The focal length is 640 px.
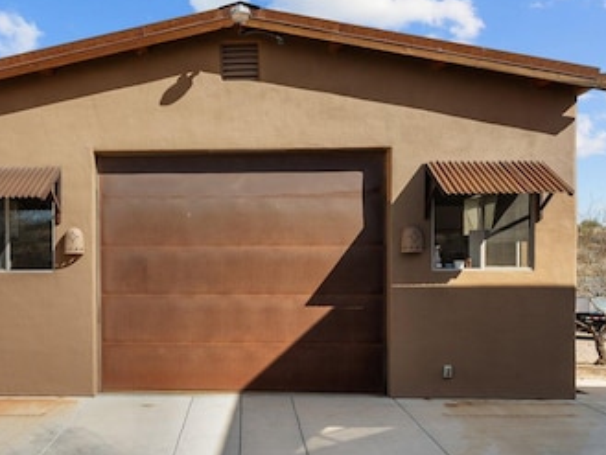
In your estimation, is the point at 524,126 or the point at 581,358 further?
the point at 581,358

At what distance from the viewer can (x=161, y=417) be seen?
7153mm

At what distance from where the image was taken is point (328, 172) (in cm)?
883

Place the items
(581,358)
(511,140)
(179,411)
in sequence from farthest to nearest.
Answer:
(581,358), (511,140), (179,411)

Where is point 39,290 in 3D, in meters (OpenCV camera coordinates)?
(-3.45, 0.80, 8.02)

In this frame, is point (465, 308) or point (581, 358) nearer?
point (465, 308)

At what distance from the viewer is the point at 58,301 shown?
26.3 feet

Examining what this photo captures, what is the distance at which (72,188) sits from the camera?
324 inches

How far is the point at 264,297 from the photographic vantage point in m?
8.57

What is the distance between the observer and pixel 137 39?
813cm

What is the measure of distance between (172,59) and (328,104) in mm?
2118

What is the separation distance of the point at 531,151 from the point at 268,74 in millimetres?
3495

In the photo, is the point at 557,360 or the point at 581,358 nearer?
the point at 557,360

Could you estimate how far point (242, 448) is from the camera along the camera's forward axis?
606 cm

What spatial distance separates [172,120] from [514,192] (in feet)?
14.2

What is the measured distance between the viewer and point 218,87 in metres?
8.55

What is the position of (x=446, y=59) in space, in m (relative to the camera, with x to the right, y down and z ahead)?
(1.71, -2.03, 8.52)

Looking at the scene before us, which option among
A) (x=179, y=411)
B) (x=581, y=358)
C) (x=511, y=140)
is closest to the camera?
(x=179, y=411)

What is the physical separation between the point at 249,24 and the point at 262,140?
143cm

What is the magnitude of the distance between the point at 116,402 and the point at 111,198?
2739mm

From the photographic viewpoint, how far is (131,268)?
27.8ft

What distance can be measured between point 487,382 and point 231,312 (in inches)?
134

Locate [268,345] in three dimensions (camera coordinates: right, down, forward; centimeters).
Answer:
(-47, 157, 851)
